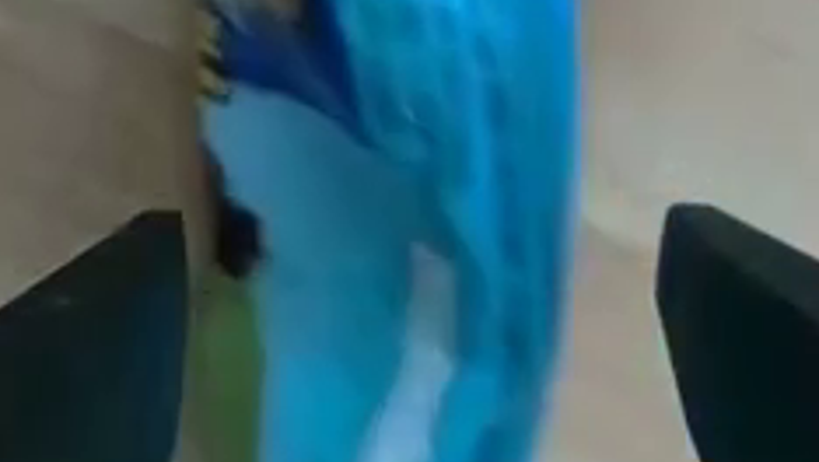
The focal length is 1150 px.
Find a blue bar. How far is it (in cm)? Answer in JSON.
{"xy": [386, 117], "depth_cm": 8.8}
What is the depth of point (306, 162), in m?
0.096
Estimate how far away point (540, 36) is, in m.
0.090
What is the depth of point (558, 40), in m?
0.091
